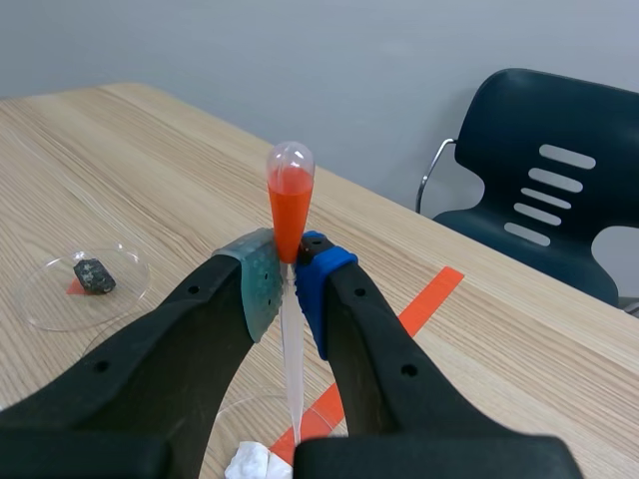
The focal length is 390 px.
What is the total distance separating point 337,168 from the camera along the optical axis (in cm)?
107.2

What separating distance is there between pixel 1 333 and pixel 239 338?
26.2 cm

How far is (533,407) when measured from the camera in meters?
0.26

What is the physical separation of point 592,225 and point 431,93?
45.9cm

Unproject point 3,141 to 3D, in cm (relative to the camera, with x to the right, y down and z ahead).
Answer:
(-40.0, -12.0, 47.8)

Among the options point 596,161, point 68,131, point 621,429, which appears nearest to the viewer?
point 621,429

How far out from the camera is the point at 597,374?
0.28 m

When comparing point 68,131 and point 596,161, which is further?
point 596,161

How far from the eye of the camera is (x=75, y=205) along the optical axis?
0.39 meters

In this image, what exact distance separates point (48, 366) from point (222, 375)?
224 mm

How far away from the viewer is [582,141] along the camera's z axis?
76.5 centimetres

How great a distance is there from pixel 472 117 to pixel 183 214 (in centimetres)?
66.7

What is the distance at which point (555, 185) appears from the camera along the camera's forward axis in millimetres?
843

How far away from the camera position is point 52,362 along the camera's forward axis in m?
0.25

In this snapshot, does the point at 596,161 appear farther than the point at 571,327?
Yes

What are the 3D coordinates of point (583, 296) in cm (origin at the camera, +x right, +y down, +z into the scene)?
(23.5, 5.4, 35.2)

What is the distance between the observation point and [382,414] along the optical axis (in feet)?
0.20

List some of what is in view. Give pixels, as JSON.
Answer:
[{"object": "clear dropper", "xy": [288, 210]}]
